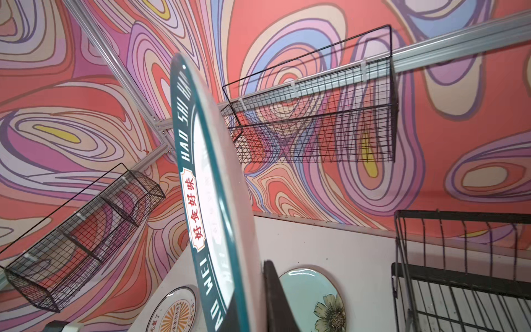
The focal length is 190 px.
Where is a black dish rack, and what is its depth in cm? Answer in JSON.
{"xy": [48, 273], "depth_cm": 51.5}
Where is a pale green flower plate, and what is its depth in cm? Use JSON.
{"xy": [312, 295], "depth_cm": 49.3}
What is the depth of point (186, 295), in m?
0.63
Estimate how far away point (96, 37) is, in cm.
62.1
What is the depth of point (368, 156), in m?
0.47
